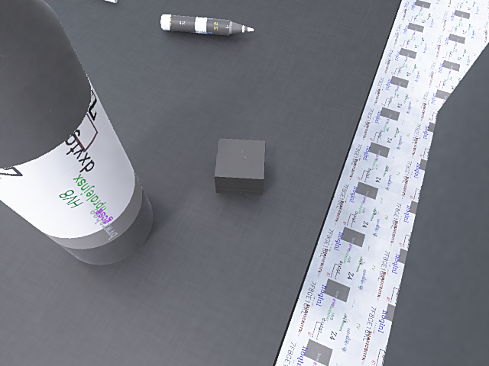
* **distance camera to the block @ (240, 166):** 30.4cm
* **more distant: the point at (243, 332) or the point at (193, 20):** the point at (193, 20)
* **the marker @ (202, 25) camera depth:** 41.5cm
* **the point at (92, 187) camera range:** 20.6cm
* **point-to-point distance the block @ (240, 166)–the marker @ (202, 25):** 20.5cm
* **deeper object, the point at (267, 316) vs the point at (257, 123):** the point at (257, 123)
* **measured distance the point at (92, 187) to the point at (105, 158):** 1.8cm
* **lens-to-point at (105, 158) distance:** 20.6cm
